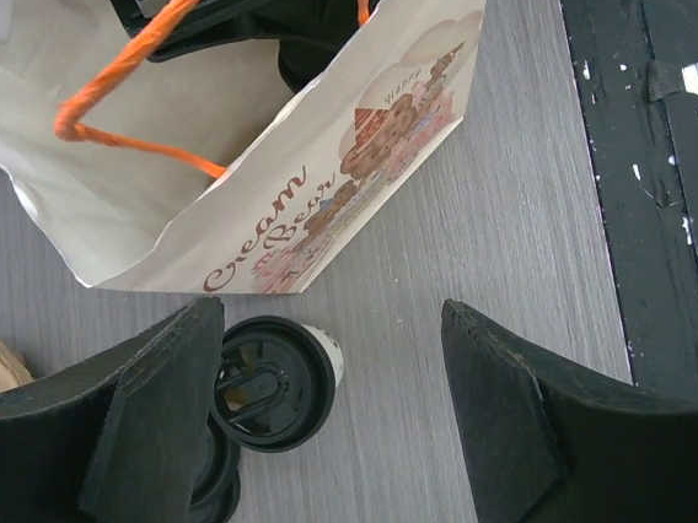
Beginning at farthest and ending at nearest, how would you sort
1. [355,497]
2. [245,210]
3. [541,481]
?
[355,497] > [245,210] > [541,481]

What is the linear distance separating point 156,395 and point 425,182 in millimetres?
354

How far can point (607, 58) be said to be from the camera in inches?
15.76

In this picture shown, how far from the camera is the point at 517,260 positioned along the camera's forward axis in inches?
15.86

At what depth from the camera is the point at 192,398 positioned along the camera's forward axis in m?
0.120

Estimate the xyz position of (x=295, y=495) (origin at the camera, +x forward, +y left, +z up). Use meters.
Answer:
(0.422, 0.047, -0.204)

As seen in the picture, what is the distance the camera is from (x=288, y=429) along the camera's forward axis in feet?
0.997

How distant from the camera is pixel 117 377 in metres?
0.086

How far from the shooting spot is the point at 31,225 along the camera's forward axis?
1.613 ft

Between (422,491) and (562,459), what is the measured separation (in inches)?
14.53

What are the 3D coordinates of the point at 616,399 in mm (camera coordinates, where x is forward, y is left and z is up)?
(74, -41, -21)

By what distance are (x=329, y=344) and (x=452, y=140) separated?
0.204 m

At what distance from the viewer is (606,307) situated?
38.8 cm

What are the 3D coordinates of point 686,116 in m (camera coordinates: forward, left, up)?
(0.384, -0.271, 0.117)

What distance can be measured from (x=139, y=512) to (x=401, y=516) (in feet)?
1.202

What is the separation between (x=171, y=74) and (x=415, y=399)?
30.8 cm

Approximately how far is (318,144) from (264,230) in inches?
2.07

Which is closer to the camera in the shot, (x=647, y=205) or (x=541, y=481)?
(x=541, y=481)

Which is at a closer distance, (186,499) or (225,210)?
(186,499)

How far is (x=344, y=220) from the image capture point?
35.5 cm

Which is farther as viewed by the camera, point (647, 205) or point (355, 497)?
point (355, 497)

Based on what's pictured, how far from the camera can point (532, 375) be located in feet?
0.287

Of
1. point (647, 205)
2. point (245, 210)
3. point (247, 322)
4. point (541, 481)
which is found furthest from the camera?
point (647, 205)
